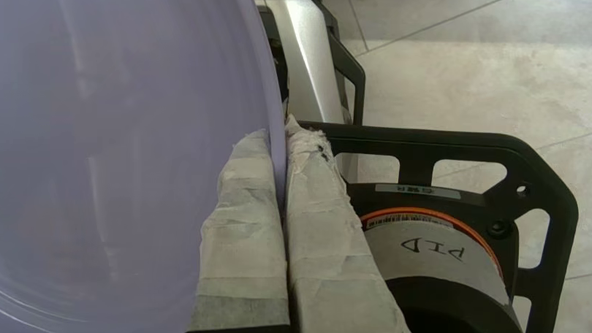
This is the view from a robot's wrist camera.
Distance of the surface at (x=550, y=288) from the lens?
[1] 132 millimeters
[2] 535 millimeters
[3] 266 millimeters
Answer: 3
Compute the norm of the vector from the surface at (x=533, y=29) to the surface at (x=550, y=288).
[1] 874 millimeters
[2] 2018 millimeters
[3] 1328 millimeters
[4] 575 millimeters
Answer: 1
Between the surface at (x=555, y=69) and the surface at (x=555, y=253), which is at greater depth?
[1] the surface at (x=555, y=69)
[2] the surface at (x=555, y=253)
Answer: 1
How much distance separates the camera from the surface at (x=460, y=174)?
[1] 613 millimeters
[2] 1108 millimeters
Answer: 2
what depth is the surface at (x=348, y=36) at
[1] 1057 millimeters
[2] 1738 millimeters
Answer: 1
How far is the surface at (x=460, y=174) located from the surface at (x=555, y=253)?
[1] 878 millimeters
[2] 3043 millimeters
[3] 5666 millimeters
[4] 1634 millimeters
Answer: 1
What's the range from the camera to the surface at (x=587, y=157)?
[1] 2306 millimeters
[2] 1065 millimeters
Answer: 2
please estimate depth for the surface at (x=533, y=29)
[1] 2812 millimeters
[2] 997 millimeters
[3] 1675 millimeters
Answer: 2
